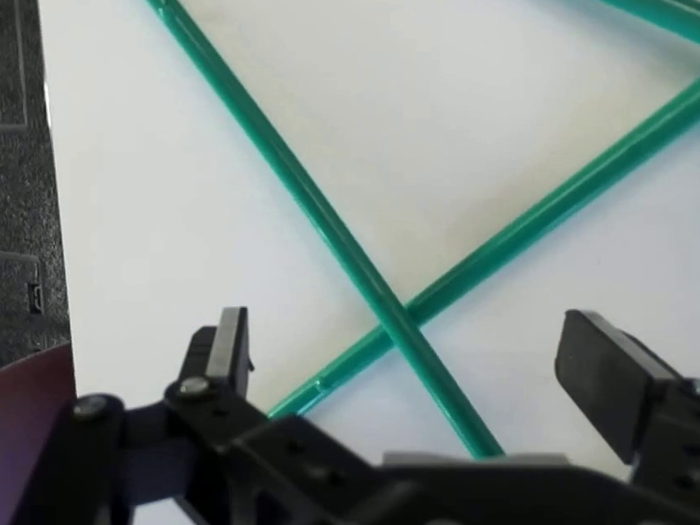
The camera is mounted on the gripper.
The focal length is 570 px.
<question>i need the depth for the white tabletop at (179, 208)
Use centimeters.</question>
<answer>approx. 21.0 cm</answer>
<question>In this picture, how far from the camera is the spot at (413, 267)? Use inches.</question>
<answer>approx. 7.6 in</answer>
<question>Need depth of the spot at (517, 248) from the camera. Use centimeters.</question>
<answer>approx. 17.9 cm</answer>
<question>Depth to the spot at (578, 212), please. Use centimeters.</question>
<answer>approx. 17.9 cm</answer>
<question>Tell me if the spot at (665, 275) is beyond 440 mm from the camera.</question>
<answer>nope</answer>
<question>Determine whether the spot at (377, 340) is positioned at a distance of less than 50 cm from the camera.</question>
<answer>yep</answer>
